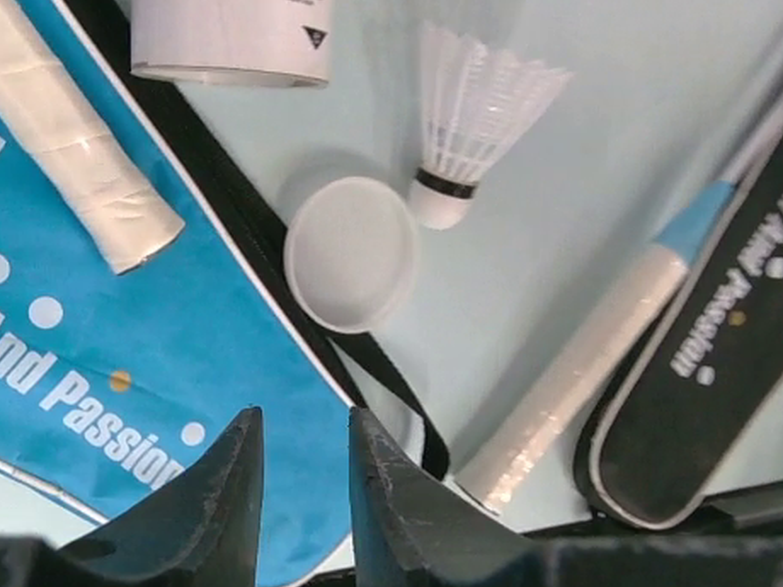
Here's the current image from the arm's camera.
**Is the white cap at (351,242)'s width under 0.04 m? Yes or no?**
No.

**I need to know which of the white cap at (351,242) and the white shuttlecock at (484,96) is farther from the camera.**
The white cap.

